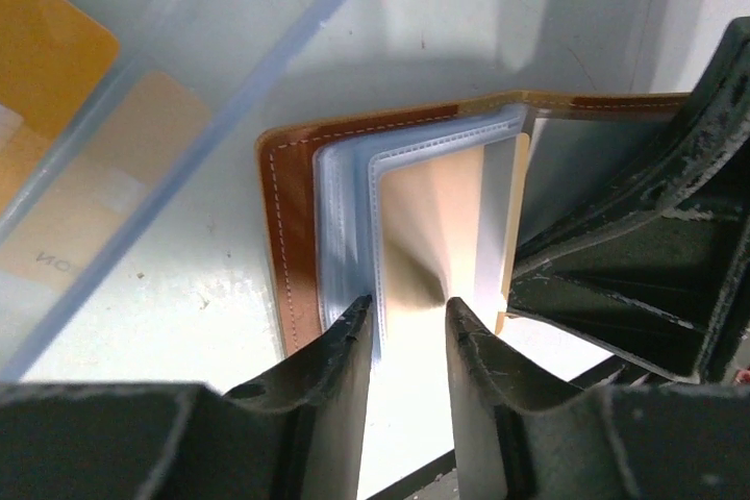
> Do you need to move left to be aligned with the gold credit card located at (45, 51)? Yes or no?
yes
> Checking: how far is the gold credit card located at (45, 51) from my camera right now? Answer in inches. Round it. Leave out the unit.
3
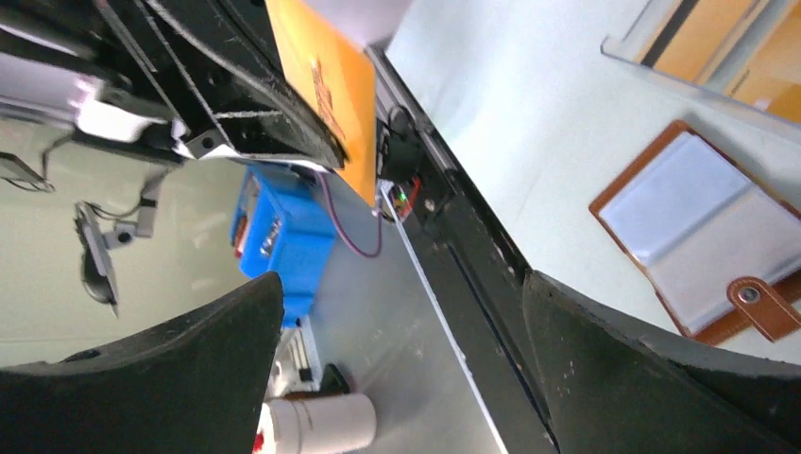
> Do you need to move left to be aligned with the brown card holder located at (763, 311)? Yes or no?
no
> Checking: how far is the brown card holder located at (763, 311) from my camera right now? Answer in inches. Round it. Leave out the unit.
9
